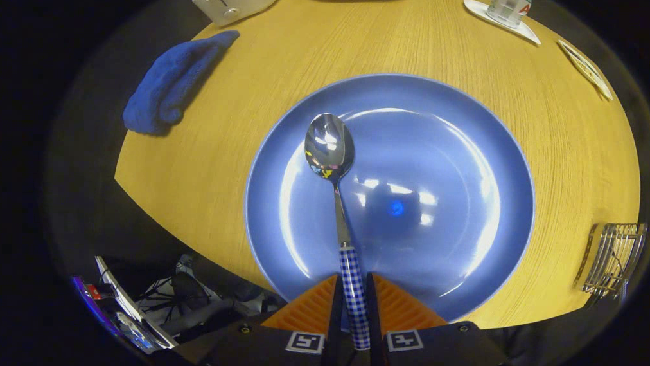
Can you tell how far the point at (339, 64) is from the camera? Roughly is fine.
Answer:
The camera is 17 centimetres from the point at (339, 64).
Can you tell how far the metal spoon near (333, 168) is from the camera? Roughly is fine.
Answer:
The camera is 14 centimetres from the metal spoon near (333, 168).
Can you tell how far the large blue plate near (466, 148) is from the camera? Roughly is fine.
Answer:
The camera is 12 centimetres from the large blue plate near (466, 148).
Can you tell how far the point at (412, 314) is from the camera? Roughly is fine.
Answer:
The camera is 7 centimetres from the point at (412, 314).
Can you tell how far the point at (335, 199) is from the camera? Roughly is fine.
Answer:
The camera is 14 centimetres from the point at (335, 199).
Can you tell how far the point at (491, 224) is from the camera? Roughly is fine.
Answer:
The camera is 11 centimetres from the point at (491, 224).
